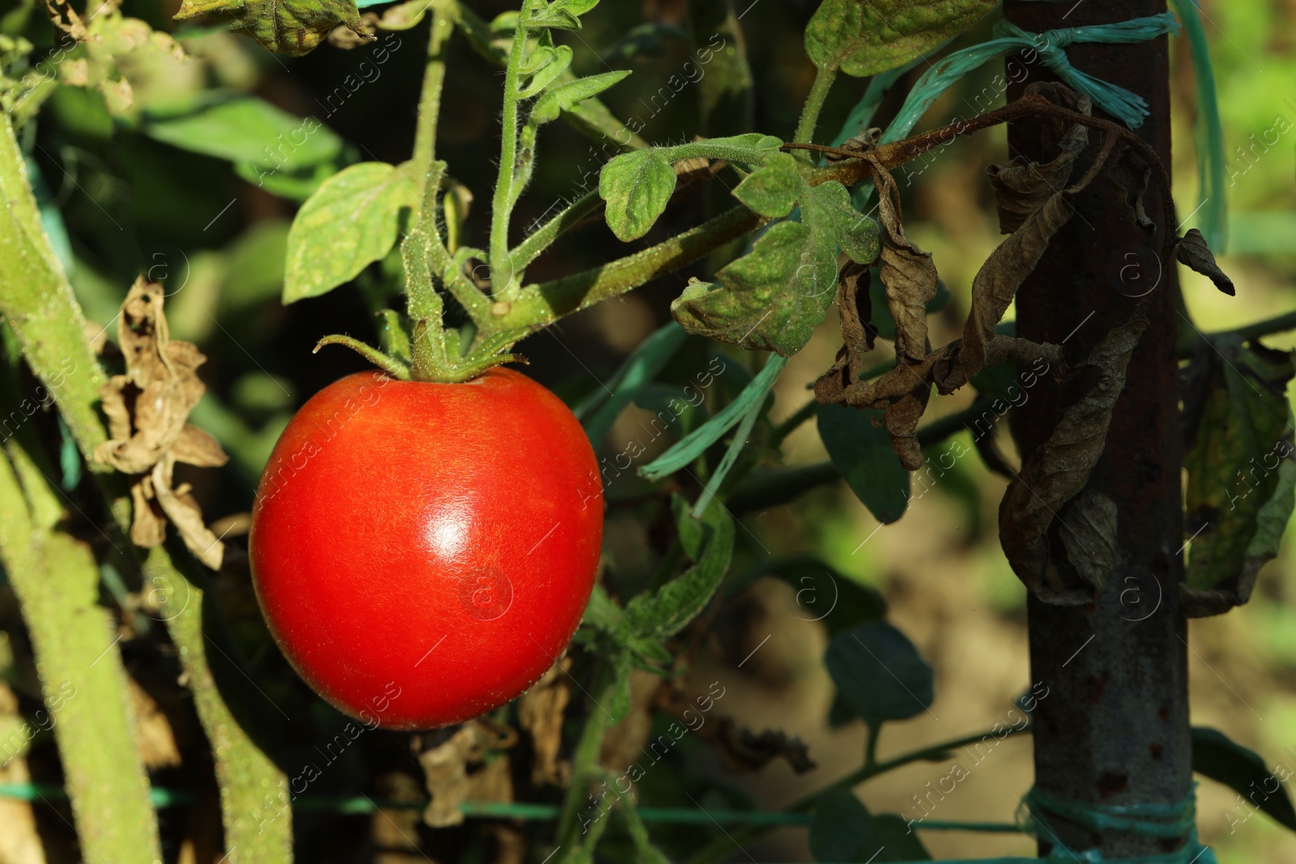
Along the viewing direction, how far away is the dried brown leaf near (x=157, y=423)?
Roughly 34.3 cm
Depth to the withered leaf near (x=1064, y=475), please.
Roughly 31.9 cm
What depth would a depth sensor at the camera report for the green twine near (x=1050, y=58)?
Roughly 31.6 cm
